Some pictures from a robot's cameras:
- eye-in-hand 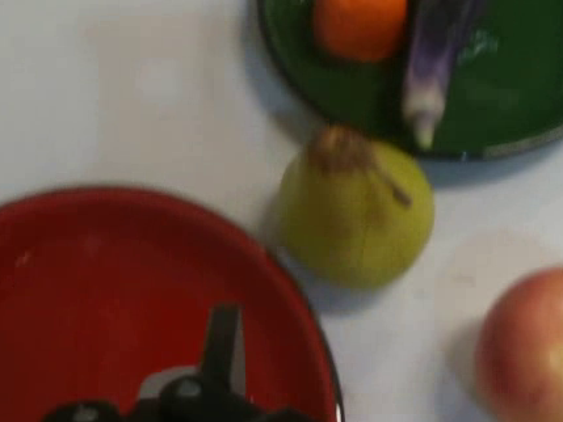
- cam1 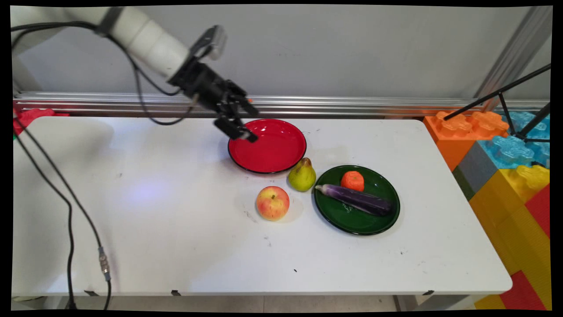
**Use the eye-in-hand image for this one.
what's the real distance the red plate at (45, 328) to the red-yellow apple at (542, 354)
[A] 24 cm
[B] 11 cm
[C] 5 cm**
[A]

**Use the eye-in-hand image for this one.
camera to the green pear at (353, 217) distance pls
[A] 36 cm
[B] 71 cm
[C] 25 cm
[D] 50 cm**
[A]

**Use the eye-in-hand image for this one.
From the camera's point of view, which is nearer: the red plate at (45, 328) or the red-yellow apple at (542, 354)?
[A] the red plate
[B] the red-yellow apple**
[B]

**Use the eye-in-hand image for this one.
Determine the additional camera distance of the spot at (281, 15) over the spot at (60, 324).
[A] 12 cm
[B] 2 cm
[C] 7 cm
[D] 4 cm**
[C]

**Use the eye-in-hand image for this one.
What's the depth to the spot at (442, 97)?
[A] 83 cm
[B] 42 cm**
[B]

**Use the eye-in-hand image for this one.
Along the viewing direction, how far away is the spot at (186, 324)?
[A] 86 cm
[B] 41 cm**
[B]

